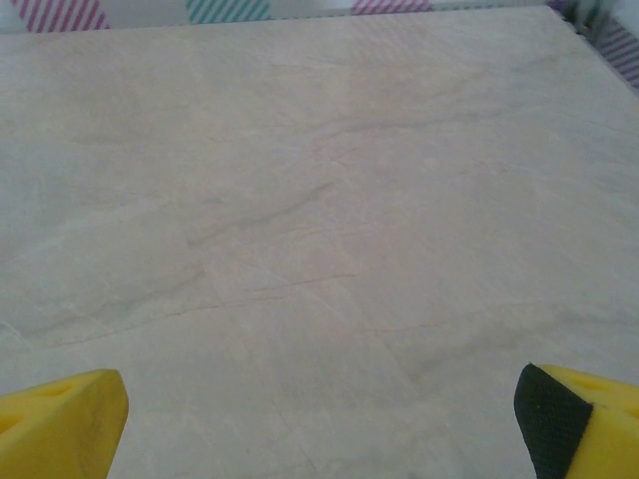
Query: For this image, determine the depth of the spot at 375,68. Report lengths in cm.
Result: 33.5 cm from the camera.
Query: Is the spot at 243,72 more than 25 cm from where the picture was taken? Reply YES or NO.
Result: YES.
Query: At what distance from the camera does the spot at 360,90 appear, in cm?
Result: Somewhere near 31.5 cm.
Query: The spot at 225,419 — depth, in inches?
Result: Roughly 6.5 in.
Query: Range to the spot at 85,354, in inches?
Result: About 7.3 in from the camera.
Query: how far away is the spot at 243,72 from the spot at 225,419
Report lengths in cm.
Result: That's roughly 28.3 cm.
